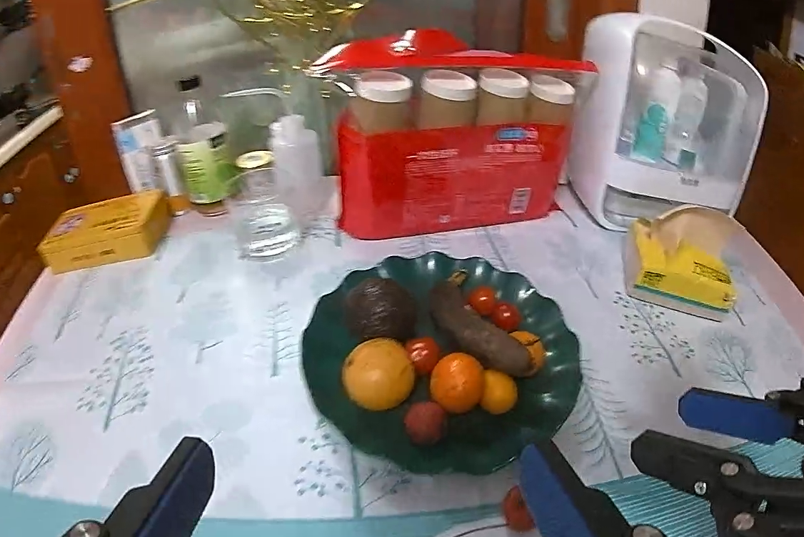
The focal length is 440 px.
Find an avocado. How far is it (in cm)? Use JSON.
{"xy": [378, 309], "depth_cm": 35.2}
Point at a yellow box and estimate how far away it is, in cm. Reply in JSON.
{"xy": [120, 228], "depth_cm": 49.1}
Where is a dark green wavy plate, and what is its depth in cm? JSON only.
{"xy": [480, 441], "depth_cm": 31.6}
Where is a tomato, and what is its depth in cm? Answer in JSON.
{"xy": [421, 350], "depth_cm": 34.1}
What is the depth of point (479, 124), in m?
0.420
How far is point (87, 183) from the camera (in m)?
0.623
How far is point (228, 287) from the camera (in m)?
0.466
